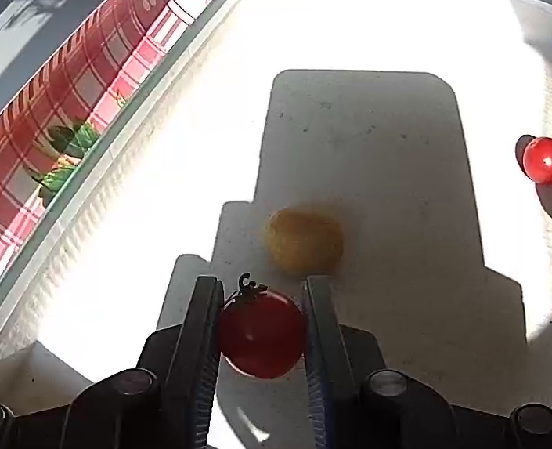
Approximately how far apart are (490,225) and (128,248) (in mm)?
136

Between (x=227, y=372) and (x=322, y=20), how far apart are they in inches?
7.27

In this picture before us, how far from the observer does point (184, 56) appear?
18.8 centimetres

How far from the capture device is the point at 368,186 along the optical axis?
0.183 m

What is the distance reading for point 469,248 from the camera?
6.64 inches

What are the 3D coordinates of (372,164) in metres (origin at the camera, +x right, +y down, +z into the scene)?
(0.038, -0.024, 0.189)

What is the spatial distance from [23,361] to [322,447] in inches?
4.38

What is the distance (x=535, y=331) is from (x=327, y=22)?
0.182 meters

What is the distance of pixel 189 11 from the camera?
0.233 meters

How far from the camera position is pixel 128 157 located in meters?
0.171

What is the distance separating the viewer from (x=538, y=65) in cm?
22.8

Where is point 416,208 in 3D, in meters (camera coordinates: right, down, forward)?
(0.053, -0.005, 0.178)

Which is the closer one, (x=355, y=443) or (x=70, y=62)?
(x=355, y=443)

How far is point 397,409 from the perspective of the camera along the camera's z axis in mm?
74

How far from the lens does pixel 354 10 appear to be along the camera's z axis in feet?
0.806

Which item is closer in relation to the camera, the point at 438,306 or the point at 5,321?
the point at 5,321

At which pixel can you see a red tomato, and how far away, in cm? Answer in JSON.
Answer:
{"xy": [261, 334], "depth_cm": 11.0}

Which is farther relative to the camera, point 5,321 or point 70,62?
point 70,62
